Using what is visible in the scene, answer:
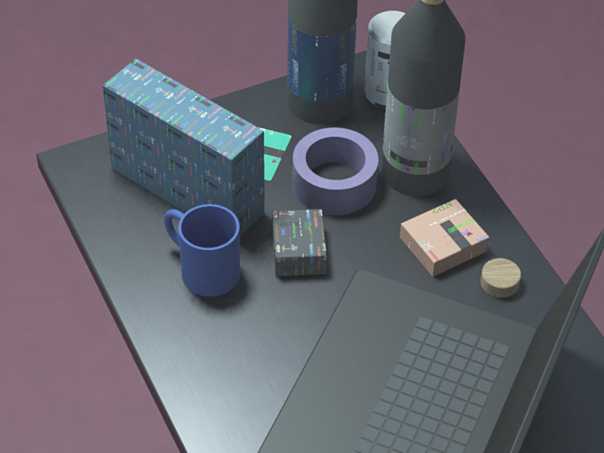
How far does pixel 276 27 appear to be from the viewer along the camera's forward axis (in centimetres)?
342.9

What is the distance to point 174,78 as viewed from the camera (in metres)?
3.32

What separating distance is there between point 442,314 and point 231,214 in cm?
27.7

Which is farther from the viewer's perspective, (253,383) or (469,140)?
(469,140)

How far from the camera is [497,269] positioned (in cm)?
197.1

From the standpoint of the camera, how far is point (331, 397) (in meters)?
1.85

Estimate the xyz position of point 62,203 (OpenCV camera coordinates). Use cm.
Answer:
(-30.3, -2.9, 206.2)

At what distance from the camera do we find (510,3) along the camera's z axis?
11.449ft

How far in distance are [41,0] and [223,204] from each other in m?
1.63

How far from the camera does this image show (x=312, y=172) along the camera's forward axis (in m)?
2.04

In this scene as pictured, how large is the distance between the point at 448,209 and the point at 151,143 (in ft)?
1.23

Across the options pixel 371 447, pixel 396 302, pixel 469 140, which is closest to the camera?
pixel 371 447

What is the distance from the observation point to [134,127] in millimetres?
2005

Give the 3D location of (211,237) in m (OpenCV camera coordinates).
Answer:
(-0.110, 0.013, 1.988)

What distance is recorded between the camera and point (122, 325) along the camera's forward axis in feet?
6.35

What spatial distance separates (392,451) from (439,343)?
163 millimetres

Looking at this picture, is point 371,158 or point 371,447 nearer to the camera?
point 371,447
